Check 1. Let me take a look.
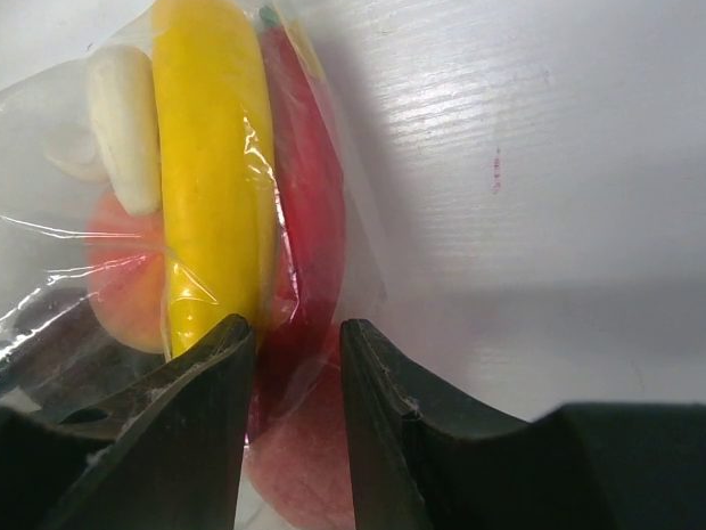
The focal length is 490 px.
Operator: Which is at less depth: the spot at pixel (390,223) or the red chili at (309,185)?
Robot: the red chili at (309,185)
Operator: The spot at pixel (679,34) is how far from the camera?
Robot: 16.0 centimetres
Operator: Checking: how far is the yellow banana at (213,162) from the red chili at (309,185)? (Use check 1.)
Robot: 2.9 centimetres
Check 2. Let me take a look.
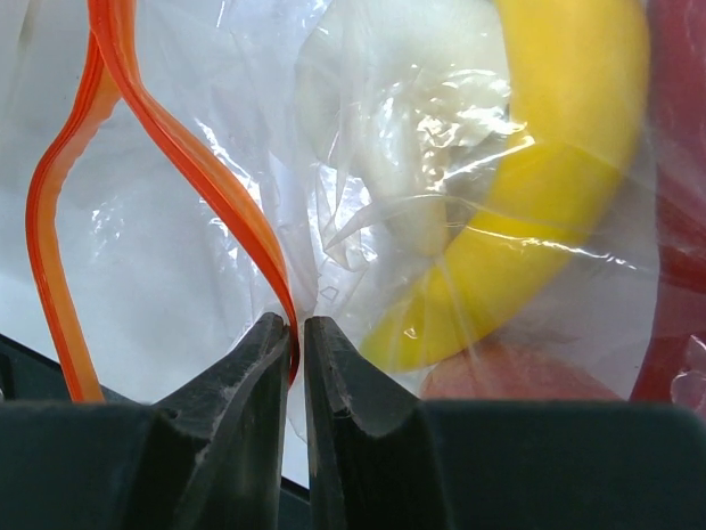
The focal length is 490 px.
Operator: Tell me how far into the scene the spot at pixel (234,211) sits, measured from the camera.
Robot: 14.5 centimetres
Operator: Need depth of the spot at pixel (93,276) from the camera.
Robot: 29.5 centimetres
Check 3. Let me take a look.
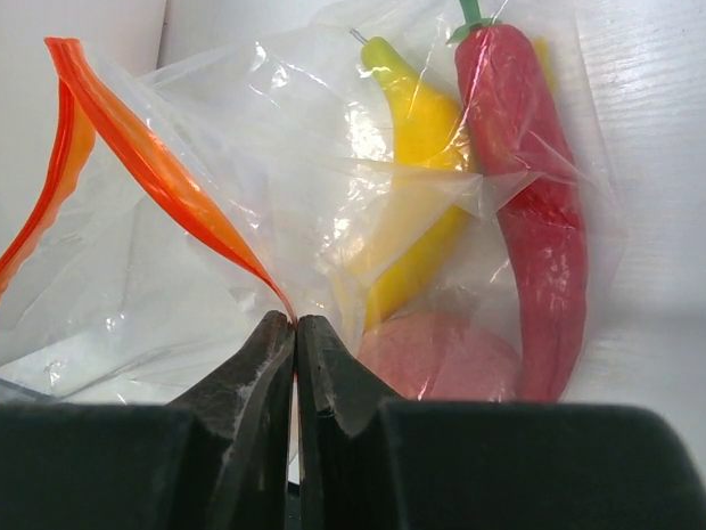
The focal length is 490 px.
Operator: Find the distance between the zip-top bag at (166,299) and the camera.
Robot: 33.4 centimetres
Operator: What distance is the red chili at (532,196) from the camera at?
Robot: 19.7 centimetres
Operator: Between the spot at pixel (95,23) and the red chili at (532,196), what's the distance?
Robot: 24.1 centimetres
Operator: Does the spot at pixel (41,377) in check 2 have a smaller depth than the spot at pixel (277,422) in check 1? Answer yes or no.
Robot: no
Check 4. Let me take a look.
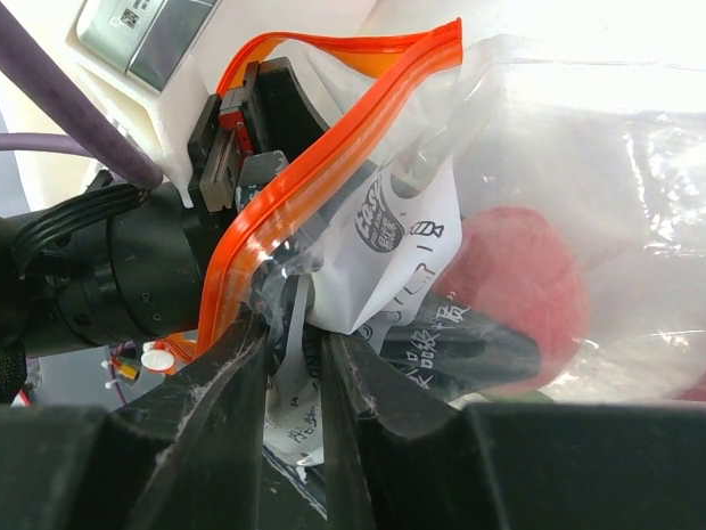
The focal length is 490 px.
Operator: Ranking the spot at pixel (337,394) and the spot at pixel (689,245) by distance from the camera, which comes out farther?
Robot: the spot at pixel (689,245)
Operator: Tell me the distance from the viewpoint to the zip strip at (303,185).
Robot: 11.7 centimetres
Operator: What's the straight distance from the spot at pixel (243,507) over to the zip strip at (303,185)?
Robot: 7.2 centimetres
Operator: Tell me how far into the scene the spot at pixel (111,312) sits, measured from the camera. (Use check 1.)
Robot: 16.7 centimetres
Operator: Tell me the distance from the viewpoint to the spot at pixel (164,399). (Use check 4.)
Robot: 8.0 centimetres
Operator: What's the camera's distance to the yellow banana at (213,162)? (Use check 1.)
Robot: 13.5 centimetres
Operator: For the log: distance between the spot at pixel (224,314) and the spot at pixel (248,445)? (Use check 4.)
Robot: 3.4 centimetres
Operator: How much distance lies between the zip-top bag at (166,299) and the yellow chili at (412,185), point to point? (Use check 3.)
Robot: 20.5 centimetres
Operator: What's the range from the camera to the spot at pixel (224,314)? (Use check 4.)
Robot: 12.5 centimetres
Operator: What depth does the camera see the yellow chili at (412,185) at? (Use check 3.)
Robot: 21.4 centimetres
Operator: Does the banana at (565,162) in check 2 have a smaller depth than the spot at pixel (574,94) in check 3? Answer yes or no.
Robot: yes
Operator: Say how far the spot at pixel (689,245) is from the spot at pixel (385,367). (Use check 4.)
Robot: 17.4 centimetres
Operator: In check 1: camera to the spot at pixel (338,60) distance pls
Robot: 19.5 centimetres
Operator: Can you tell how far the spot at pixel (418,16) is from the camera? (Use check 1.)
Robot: 18.2 centimetres
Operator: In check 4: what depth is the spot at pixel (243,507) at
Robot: 10.0 centimetres
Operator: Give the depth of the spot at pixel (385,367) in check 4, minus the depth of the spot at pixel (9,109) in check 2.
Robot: -17.8 centimetres
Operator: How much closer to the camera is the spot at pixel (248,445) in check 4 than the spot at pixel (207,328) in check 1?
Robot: 2.8 centimetres
